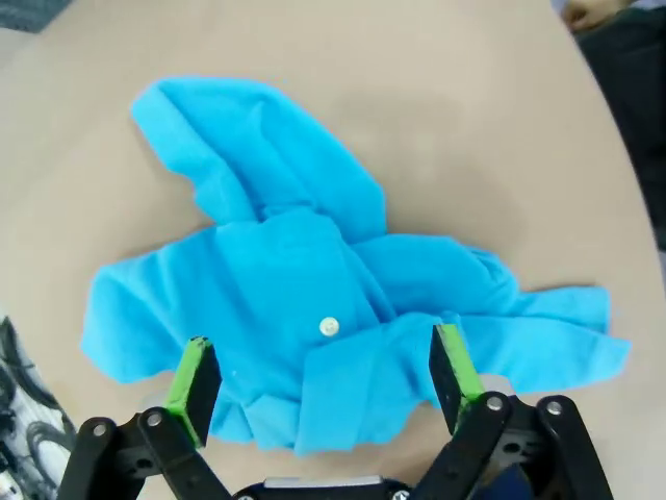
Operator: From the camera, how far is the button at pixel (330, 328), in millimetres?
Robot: Around 241 millimetres.
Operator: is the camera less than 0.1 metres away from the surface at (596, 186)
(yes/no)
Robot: No.
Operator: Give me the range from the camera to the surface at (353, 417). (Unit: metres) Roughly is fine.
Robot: Around 0.24 metres.
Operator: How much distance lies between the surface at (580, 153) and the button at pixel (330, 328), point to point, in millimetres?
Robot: Around 218 millimetres.
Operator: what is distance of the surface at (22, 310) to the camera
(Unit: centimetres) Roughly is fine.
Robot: Around 30 centimetres.
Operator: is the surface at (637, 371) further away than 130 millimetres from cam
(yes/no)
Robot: Yes.
